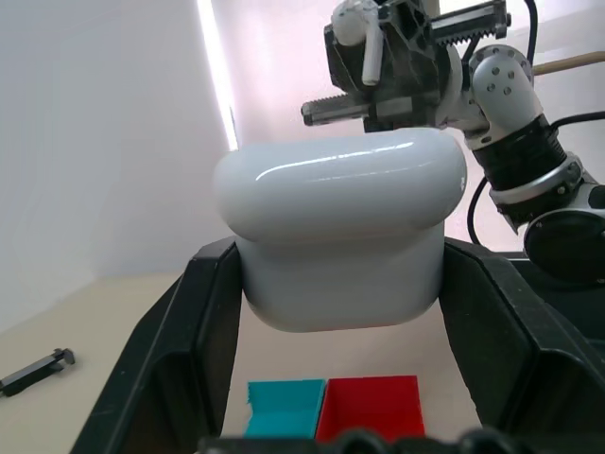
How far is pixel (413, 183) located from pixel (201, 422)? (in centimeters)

6 centimeters

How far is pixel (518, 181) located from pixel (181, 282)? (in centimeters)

31 centimeters

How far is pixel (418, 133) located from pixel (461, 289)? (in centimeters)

4 centimeters

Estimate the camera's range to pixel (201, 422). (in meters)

0.07 meters

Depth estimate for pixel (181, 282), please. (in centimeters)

7 centimeters

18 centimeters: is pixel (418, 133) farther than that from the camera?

no

